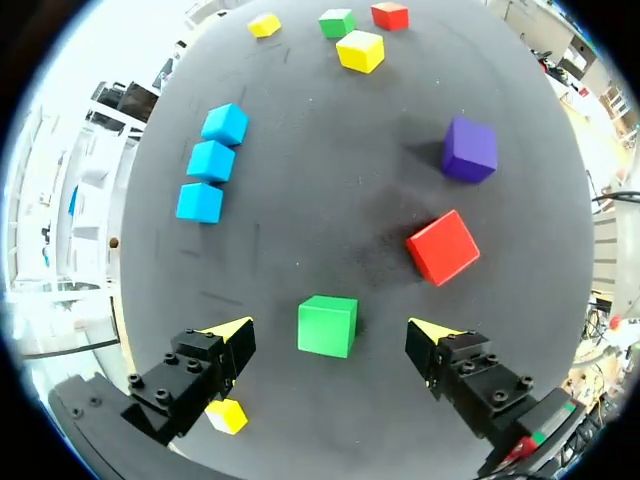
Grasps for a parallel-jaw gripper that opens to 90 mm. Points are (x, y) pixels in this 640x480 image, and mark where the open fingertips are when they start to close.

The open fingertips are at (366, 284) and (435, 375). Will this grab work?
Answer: No

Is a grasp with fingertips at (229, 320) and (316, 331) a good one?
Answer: No

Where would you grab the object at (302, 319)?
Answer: [[296, 315], [371, 324]]

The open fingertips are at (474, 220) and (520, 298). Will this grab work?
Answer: No

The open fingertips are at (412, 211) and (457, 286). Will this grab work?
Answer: Yes

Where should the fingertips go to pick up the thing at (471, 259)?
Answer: [[400, 271], [469, 227]]

